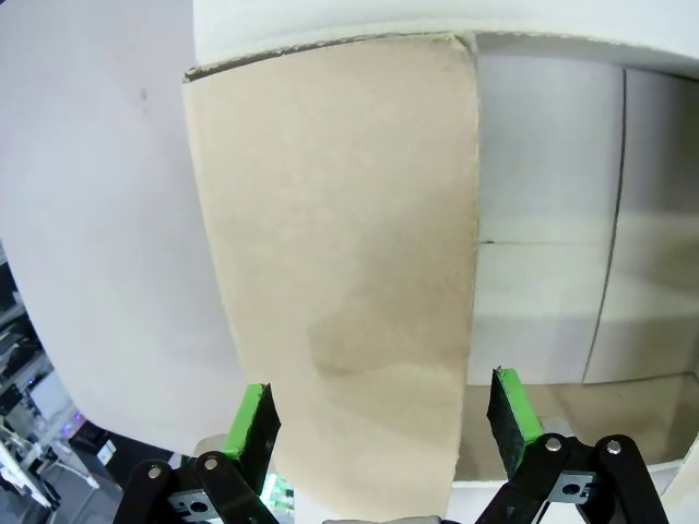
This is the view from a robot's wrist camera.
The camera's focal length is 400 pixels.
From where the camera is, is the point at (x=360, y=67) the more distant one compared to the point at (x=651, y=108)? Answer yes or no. No
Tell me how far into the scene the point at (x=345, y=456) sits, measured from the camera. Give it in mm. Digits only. 172
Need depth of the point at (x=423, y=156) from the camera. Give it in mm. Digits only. 93
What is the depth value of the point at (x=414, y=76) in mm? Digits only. 86
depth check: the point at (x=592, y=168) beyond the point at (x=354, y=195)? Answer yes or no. Yes
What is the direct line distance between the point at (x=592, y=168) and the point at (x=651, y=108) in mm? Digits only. 62
